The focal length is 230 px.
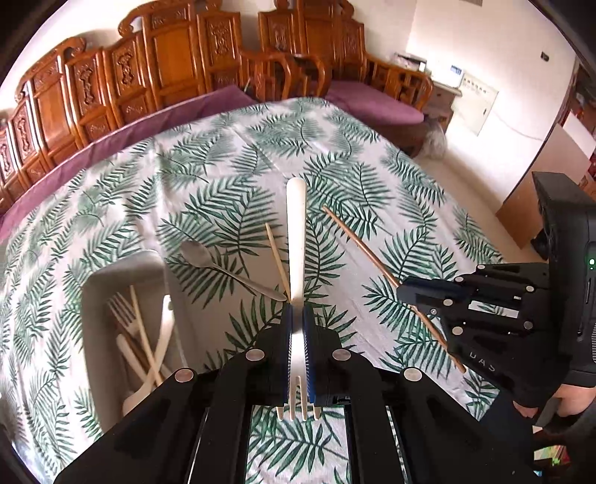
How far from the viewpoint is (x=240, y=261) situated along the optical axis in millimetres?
265

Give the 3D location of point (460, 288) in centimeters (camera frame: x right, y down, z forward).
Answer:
(11.9, 2.6, 13.6)

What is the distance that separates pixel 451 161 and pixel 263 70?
1.474 meters

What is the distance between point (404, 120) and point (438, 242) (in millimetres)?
849

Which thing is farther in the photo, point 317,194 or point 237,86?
point 237,86

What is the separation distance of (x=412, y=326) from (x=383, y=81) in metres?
1.425

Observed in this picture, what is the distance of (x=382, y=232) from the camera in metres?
0.307

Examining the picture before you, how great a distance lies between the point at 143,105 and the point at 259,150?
35.51 inches

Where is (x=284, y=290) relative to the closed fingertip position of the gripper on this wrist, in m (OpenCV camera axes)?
(-0.015, 0.006, 0.119)

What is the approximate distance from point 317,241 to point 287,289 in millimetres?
75

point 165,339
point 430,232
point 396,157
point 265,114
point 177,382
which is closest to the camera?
point 177,382

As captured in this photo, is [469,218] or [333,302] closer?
[333,302]

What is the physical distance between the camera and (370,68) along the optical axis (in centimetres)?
104.1

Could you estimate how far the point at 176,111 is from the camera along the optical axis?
0.743 meters

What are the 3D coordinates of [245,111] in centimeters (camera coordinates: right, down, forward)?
(-13.2, -36.0, 49.2)

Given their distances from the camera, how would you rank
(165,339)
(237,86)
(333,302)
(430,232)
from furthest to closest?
(237,86) > (430,232) > (333,302) > (165,339)

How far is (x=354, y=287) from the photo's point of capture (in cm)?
25.8

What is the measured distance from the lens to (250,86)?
0.826 m

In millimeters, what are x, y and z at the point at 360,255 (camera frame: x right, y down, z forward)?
(79, 3, 282)

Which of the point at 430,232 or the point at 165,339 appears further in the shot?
the point at 430,232

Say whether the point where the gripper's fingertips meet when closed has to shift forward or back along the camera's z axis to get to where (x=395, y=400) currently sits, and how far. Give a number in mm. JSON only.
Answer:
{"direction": "back", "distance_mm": 68}

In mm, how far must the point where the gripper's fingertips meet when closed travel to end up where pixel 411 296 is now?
97

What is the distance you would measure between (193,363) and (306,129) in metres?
0.481

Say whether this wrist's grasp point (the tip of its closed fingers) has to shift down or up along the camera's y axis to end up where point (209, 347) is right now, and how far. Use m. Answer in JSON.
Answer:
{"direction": "down", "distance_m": 0.061}

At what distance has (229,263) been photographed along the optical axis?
0.263 meters

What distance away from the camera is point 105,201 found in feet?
1.010

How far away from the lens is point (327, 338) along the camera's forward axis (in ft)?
0.306
